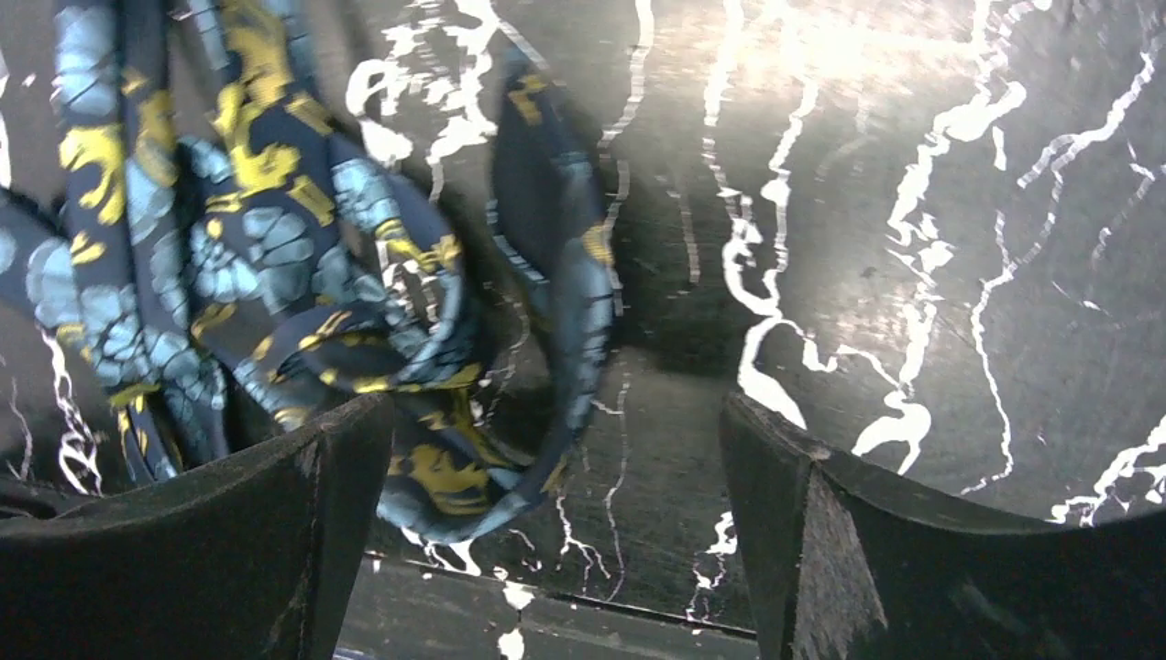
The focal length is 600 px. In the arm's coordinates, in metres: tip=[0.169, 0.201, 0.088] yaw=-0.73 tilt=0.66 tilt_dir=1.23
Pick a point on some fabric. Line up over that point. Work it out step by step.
Fabric: at (187, 274)
Going straight down, the gripper lands at: (617, 330)
Gap right in the picture ≈ -0.172 m
Gap up in the picture ≈ 0.017 m
Picture right, in the arm's axes = (cos(yaw), sin(yaw)) = (cos(-0.73), sin(-0.73)) = (0.745, -0.667)
Picture up, in the arm's axes = (-sin(yaw), cos(yaw)) = (0.667, 0.745)
Move = gap right × picture right + gap up × picture up = -0.172 × (0.745, -0.667) + 0.017 × (0.667, 0.745) = (-0.117, 0.127) m
New position = tip + move = (0.169, 0.201) + (-0.117, 0.127) = (0.052, 0.328) m
Length of the move = √((-0.117)² + 0.127²) = 0.173 m
Lined up already (within 0.02 m)? 0.173 ≥ 0.02, so no
